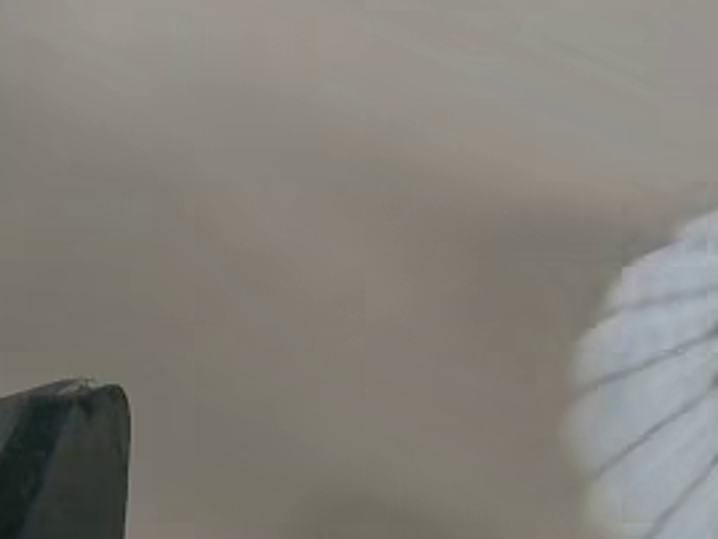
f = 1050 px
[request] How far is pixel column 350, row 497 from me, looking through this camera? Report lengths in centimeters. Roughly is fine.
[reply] 15 cm
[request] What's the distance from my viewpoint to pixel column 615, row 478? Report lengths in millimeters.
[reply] 159 mm
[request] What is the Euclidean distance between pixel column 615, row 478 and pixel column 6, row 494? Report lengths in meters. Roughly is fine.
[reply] 0.11 m
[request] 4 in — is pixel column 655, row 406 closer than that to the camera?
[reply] no
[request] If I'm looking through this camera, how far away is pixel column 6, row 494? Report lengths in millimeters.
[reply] 71 mm
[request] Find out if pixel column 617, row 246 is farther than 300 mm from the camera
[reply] no
